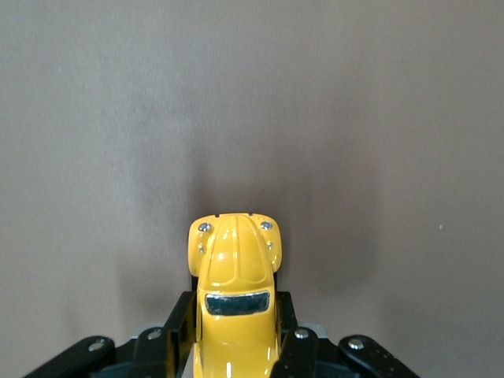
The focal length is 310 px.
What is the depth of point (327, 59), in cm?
16.3
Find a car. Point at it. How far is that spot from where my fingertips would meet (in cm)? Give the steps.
Where the fingertips would meet: at (235, 307), depth ~ 16.4 cm
Car: at (233, 248), depth ~ 13.3 cm
Ahead = object depth - fingertip depth = 13.3 - 16.4 = -3.1 cm
Right of the fingertips ~ 0.1 cm
Down from the fingertips ~ -3.8 cm
Straight-line distance = sqrt(ahead**2 + right**2 + down**2) = sqrt((-3.1)**2 + 0.1**2 + (-3.8)**2) = 4.9 cm
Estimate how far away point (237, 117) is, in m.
0.160
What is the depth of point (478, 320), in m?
0.188
